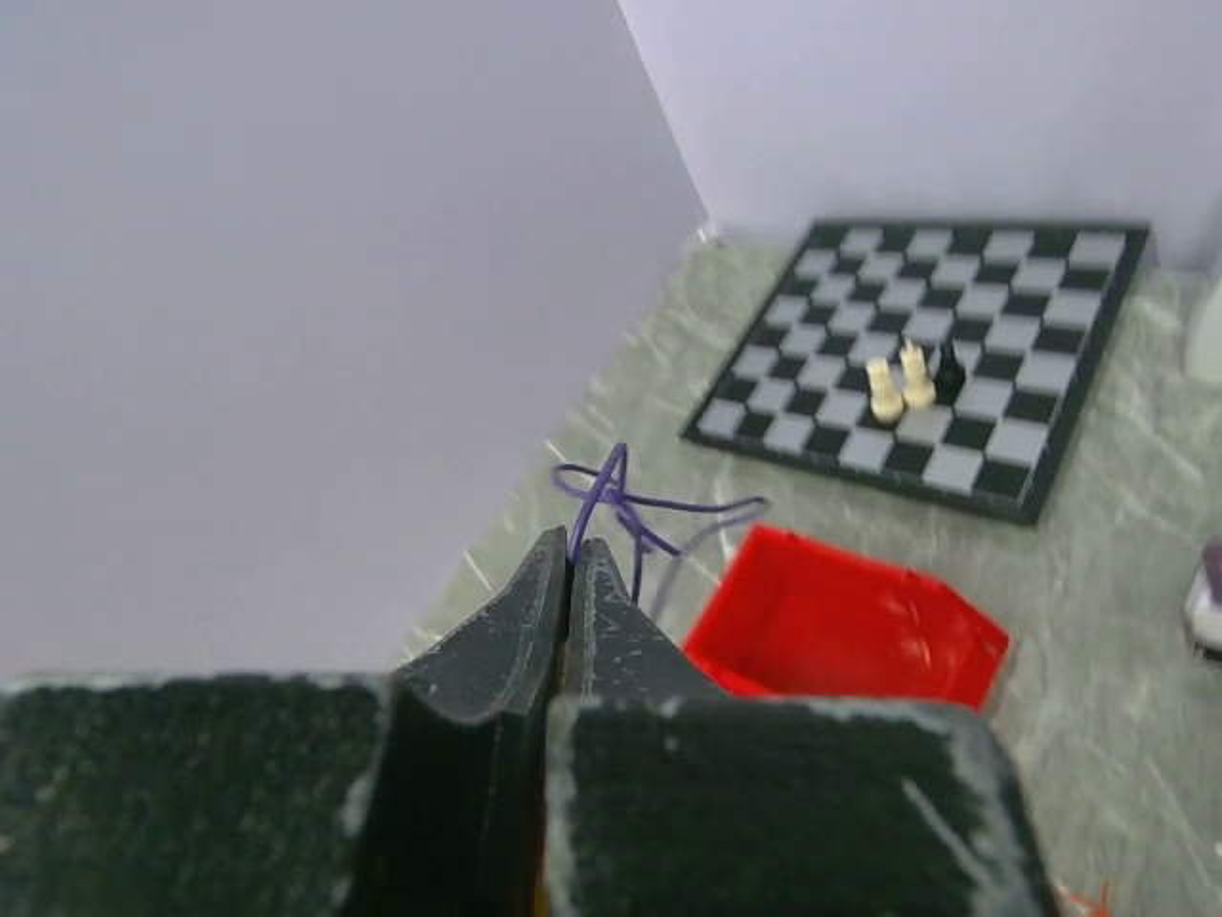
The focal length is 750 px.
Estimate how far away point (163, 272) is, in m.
0.52
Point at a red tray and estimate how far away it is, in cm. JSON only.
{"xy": [808, 619], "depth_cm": 57.7}
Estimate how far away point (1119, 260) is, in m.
0.62
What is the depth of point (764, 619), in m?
0.58
